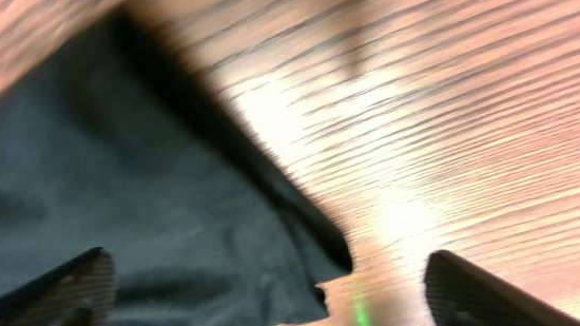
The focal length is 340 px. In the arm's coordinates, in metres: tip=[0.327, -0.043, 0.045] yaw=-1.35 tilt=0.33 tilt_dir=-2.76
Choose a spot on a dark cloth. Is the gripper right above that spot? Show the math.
Dark cloth: pixel (101, 159)
Spot straight below the gripper: (262, 141)
Error right in the picture ≈ -0.064 m
Error up in the picture ≈ -0.007 m
Picture right, in the arm's axes = (cos(yaw), sin(yaw)) = (cos(-1.35), sin(-1.35)) = (0.219, -0.976)
Picture up, in the arm's axes = (-sin(yaw), cos(yaw)) = (0.976, 0.219)
Move = error right × picture right + error up × picture up = -0.064 × (0.219, -0.976) + (-0.007) × (0.976, 0.219) = (-0.021, 0.061) m
New position = tip + move = (0.327, -0.043) + (-0.021, 0.061) = (0.306, 0.018) m
Distance to move = √((-0.021)² + 0.061²) = 0.065 m
Lined up (within 0.02 m)? 0.065 ≥ 0.02, so no
